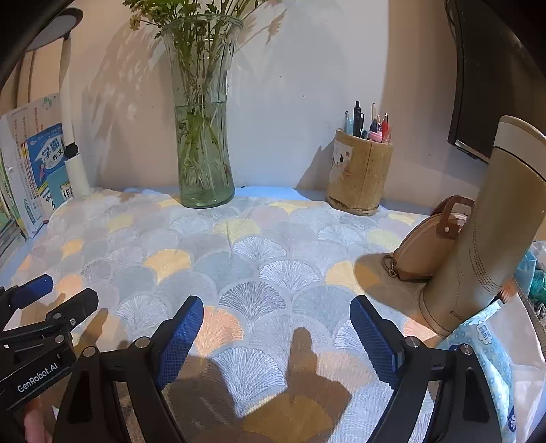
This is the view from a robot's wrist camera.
Q1. Give the 3D distance separating the point at x=396, y=269 and the point at x=199, y=97.
A1. About 32.8 cm

Q2. Would you say the point at x=158, y=170 sits under 79 cm away from the camera?
A2. Yes

Q3. Any idea how far the point at x=158, y=170 is from the point at x=403, y=113?
A3. About 47.8 cm

Q4. What's the z-distance of the point at x=403, y=113 from the camera?
A4. About 27.3 cm

Q5. I'd like the distance from the camera to the point at x=396, y=269.
A5. About 19.7 cm

Q6. What's the distance to the point at x=160, y=118 from the camera position?
A6. About 29.6 cm

Q7. Compare the depth of the point at x=236, y=209 and the point at x=291, y=384. Which is farther?
A7. The point at x=236, y=209

Q8. Calculate the distance from the point at x=160, y=118 to the point at x=236, y=209.
A8. About 23.7 cm

